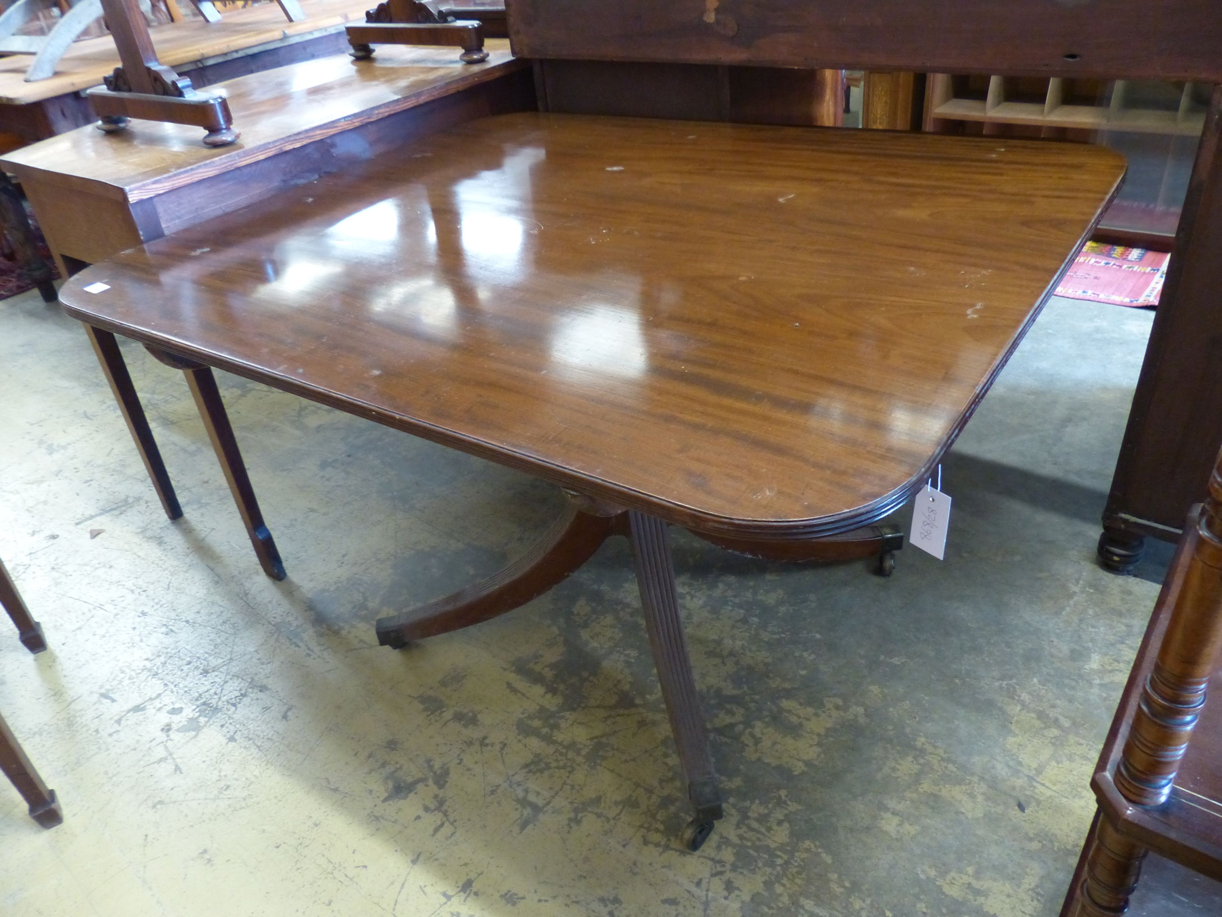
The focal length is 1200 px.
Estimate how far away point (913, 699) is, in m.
1.808
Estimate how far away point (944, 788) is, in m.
1.675
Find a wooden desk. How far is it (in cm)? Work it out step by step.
Position in the image: (633, 327)
Endpoints: (69, 312), (1029, 319)
Size in the image = √((1029 − 69)² + (319 − 312)²) = 960 px
Actual size ≈ 117.4 cm
Distance = focal length × actual size ÷ size in the image = 1200 × 117.4 ÷ 960 = 146.8 cm
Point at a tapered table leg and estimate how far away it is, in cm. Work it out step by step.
Position in the image: (675, 669)
Endpoints: (640, 512), (706, 838)
Size in the image = √((706 − 640)² + (838 − 512)²) = 333 px
Actual size ≈ 46.0 cm
Distance = focal length × actual size ÷ size in the image = 1200 × 46.0 ÷ 333 = 165.8 cm
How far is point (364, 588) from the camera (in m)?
2.179
